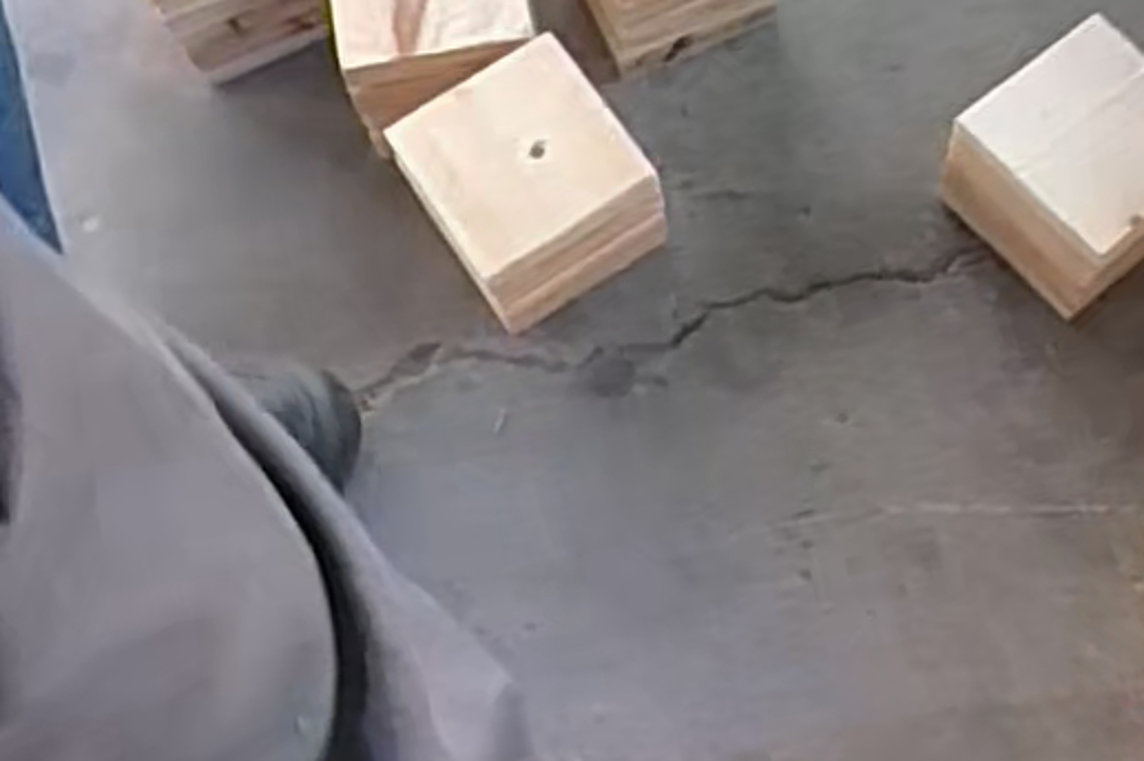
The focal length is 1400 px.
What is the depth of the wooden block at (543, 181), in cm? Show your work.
Opposite edges: (469, 77), (599, 283)
True span: about 11.7 cm
Apparent span = sqrt((599 - 469)^2 + (283 - 77)^2) = 244 px
Distance from the camera = focal length * true span / apparent span = 1400 * 11.7 / 244 = 67.1 cm
